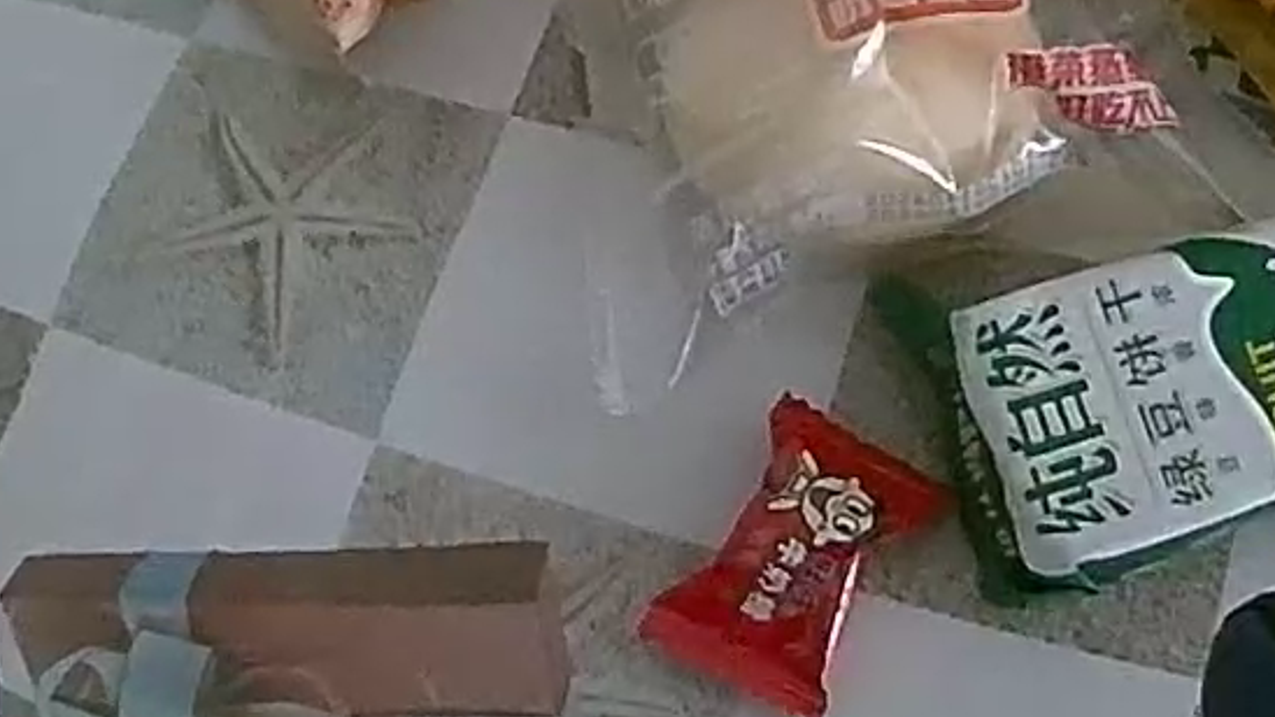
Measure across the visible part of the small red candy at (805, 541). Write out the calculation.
Physical size ≈ 3.9 cm
Edges: (723, 681), (864, 442)
Apparent size = √((864 - 723)² + (681 - 442)²) = 277 px
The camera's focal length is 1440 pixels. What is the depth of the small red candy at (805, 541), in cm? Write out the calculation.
Distance = focal length × physical size / apparent size = 1440 × 3.9 / 277 = 20.3 cm
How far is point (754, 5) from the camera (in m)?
0.20
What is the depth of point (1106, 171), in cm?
19.1
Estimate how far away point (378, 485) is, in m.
0.22
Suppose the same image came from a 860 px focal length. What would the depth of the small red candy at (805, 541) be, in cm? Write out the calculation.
Distance = focal length × physical size / apparent size = 860 × 3.9 / 277 = 12.1 cm
